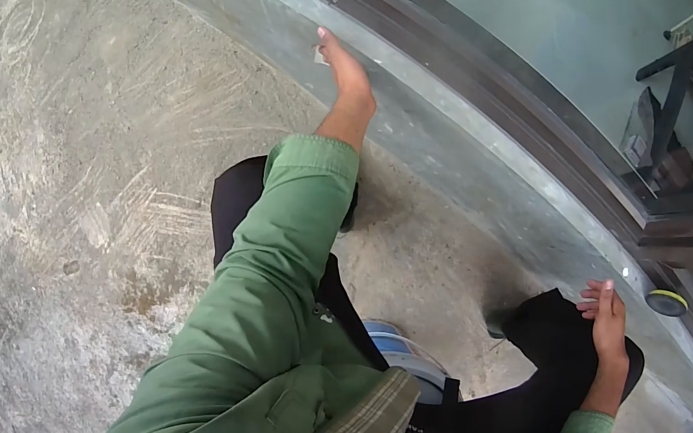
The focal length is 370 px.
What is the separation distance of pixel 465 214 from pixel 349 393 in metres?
0.740

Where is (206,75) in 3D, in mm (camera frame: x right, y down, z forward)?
(-403, -401, 948)

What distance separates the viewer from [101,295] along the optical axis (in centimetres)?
90.8

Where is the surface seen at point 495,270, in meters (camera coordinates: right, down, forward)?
(0.415, 0.156, 0.966)

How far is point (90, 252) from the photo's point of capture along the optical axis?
905mm

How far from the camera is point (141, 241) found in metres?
0.930

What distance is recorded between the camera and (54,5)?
2.985 feet

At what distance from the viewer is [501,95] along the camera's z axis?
1.500 feet

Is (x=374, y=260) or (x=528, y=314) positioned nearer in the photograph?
(x=528, y=314)

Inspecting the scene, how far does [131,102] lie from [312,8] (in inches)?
29.08

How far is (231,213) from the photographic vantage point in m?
0.446

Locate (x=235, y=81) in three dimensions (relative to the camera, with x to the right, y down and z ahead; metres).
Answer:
(-0.315, -0.378, 0.958)

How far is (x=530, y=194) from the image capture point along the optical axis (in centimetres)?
54.0

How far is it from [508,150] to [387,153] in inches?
18.04

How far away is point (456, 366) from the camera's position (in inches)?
37.58

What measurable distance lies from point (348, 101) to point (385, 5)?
5.98 inches

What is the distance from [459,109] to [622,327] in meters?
0.436

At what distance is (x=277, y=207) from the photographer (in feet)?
1.254

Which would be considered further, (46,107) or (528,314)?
(46,107)

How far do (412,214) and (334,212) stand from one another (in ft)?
1.912
